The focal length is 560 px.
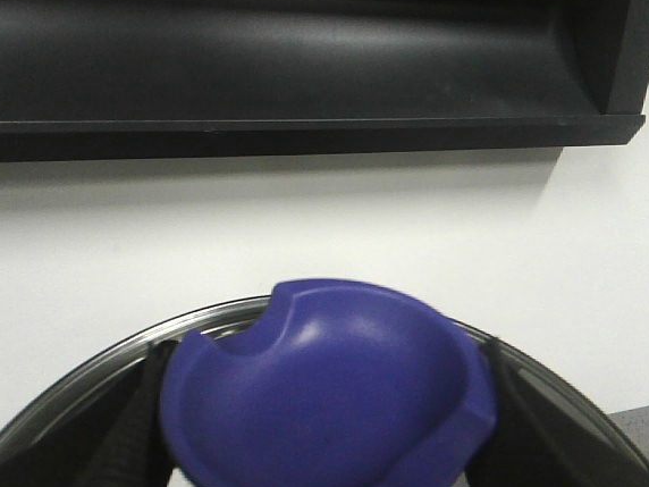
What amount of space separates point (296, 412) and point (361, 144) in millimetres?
270

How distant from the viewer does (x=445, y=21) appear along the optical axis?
1.299ft

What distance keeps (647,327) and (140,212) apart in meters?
0.51

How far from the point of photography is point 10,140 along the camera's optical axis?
0.29 m

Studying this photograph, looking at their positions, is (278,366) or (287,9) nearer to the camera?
(278,366)

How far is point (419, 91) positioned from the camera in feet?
1.24

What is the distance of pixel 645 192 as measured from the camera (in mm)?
527

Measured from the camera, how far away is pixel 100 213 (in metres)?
0.38

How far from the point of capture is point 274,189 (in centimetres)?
41.5

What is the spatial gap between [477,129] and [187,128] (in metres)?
0.19

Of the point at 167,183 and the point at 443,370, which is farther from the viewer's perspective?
the point at 167,183

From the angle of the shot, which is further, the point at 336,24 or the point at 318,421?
the point at 336,24

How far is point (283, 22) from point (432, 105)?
0.374 feet

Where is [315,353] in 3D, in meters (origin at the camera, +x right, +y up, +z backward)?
(-0.002, -0.022, -0.111)

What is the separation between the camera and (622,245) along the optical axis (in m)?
0.54

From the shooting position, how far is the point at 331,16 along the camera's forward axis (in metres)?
0.37

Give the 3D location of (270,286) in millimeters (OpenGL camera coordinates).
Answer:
(-42, -34, -438)

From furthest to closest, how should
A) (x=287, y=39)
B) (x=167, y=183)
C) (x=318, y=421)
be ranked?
1. (x=167, y=183)
2. (x=287, y=39)
3. (x=318, y=421)

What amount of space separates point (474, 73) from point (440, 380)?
337mm

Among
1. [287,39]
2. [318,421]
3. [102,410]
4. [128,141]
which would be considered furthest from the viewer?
[287,39]

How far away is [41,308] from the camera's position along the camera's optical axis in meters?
0.39

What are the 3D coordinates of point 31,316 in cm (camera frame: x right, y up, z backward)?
(-20.0, -4.9, -38.8)

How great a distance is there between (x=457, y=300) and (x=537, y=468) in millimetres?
426
